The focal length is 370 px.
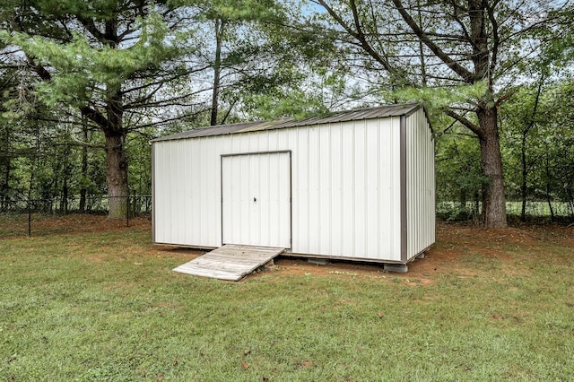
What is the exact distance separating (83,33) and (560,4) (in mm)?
10346

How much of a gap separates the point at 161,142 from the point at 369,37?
4.81 meters

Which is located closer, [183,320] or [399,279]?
[183,320]

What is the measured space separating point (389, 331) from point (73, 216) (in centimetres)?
1224

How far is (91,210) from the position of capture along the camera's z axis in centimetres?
1289

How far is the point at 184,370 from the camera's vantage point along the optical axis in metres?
2.29

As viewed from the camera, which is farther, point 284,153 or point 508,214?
point 508,214

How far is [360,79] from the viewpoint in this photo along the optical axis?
28.0 ft

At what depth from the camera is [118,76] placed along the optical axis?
5941 mm

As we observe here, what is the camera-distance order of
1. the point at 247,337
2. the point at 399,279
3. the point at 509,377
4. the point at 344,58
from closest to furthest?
the point at 509,377 → the point at 247,337 → the point at 399,279 → the point at 344,58

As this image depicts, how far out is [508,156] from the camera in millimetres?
10289

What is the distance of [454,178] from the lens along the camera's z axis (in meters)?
9.88

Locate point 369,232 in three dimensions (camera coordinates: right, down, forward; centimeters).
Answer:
(110, 56, 491)

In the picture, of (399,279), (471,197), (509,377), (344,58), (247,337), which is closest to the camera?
(509,377)

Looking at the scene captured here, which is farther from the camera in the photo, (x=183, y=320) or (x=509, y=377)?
(x=183, y=320)

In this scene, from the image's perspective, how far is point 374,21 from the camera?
753 centimetres

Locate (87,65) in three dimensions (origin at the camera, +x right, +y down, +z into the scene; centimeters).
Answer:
(-315, -199, 578)

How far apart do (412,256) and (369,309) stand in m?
1.86

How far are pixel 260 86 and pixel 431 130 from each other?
532 cm

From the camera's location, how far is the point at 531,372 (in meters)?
2.25

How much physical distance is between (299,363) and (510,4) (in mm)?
8498

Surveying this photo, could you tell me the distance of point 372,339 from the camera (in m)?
2.73

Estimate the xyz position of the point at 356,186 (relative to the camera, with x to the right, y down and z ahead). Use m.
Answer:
(0.95, -0.07, 5.01)
